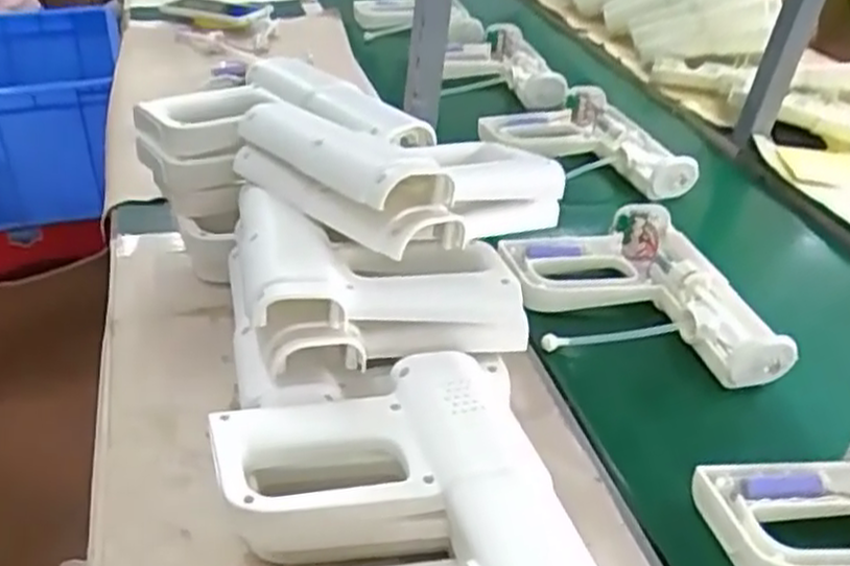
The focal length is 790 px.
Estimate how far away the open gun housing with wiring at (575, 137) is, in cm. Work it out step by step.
Opposite edges: (481, 117), (674, 198)
True size ~ 24.6 cm
Size in the image = sqrt((674 - 481)**2 + (198 - 117)**2) = 209 px
Depth = focal length * true size / size in the image = 790 * 24.6 / 209 = 93.0 cm
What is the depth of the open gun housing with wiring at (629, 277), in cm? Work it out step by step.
Opposite edges: (498, 243), (796, 361)
True size ~ 28.0 cm
Size in the image = sqrt((796 - 498)**2 + (361 - 243)**2) = 321 px
Depth = focal length * true size / size in the image = 790 * 28.0 / 321 = 68.9 cm
